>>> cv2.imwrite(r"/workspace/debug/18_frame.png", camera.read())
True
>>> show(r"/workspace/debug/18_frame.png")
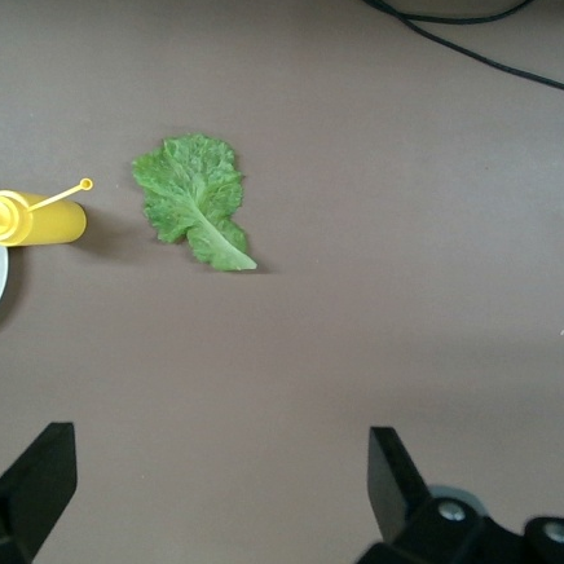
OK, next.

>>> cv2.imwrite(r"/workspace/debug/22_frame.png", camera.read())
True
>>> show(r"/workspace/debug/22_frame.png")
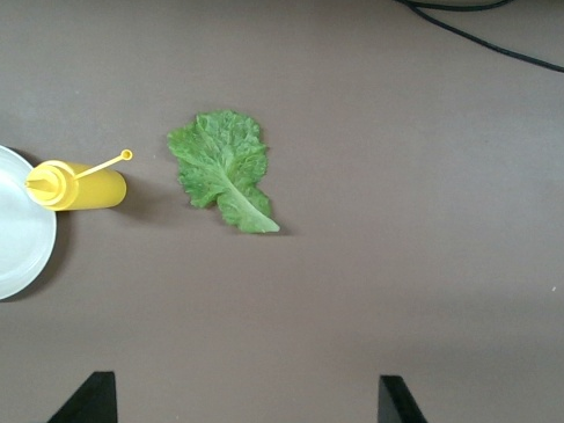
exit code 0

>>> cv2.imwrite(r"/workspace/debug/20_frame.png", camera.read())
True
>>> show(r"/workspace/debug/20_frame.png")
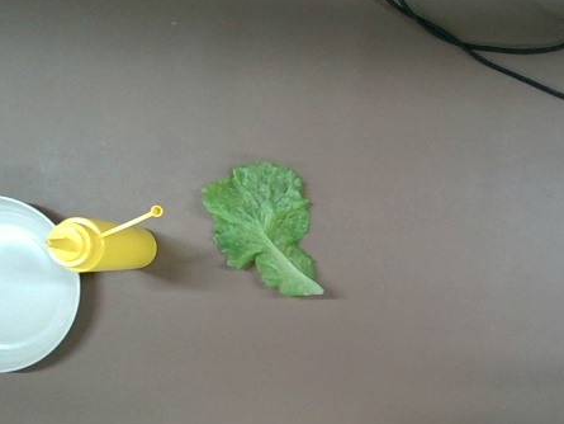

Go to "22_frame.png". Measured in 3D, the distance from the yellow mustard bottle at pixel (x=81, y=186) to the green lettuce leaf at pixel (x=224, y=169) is 0.17 metres.
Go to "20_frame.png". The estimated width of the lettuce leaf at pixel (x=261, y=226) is 0.11 metres.
